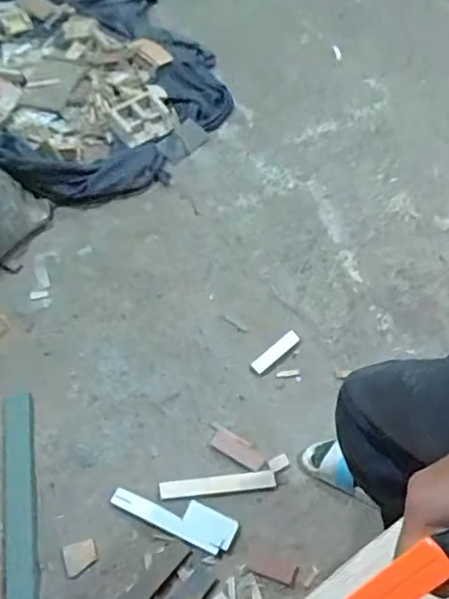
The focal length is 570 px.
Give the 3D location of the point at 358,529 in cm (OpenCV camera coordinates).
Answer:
(29.0, 49.5, 116.1)

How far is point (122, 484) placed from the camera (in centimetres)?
125.7

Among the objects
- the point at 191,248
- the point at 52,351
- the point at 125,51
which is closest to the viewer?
the point at 52,351

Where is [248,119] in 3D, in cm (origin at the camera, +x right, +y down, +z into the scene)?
(7.7, -55.0, 180.8)

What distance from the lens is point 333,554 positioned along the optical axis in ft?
3.734

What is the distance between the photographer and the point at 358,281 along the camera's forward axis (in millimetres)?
1498

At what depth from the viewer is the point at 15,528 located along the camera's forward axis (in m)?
1.202

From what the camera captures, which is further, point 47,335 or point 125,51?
point 125,51

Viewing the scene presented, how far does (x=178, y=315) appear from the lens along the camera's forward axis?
4.823ft

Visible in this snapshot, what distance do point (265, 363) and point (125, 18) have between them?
133.5cm

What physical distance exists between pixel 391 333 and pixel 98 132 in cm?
101.9

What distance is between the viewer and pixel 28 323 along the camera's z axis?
57.25 inches

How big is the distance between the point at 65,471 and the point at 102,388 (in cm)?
21.3

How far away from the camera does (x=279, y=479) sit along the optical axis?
1.235 m

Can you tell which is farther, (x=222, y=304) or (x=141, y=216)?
(x=141, y=216)

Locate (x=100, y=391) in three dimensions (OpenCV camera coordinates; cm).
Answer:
(-30.2, 22.8, 138.0)

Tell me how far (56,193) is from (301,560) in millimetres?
1126

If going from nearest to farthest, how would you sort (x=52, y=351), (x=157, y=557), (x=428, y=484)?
(x=428, y=484)
(x=157, y=557)
(x=52, y=351)

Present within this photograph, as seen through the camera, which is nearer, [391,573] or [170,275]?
[391,573]

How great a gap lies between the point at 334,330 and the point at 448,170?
2.159 ft

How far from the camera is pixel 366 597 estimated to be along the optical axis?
0.992 feet

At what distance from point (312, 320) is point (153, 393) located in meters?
0.443

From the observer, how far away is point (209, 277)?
1.519 metres
